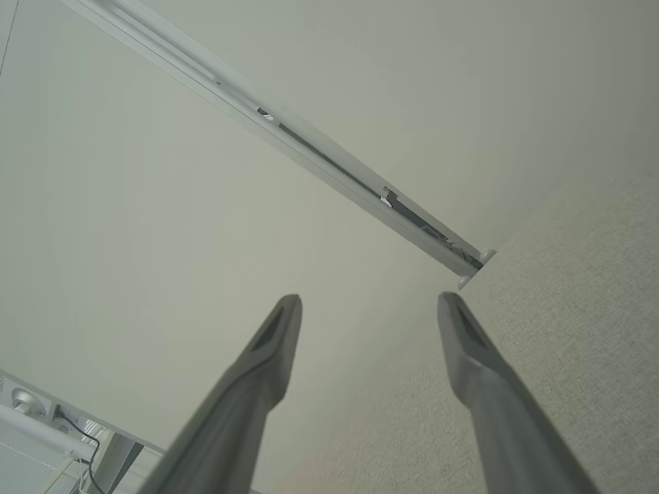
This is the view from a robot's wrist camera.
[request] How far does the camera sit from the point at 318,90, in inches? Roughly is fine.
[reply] It's 26in away.
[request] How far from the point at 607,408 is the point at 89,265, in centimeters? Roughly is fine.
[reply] Roughly 99cm.
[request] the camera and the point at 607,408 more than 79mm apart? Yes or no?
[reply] yes
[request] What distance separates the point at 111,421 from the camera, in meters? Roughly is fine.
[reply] Its depth is about 1.02m.
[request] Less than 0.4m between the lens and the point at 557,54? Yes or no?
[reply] no
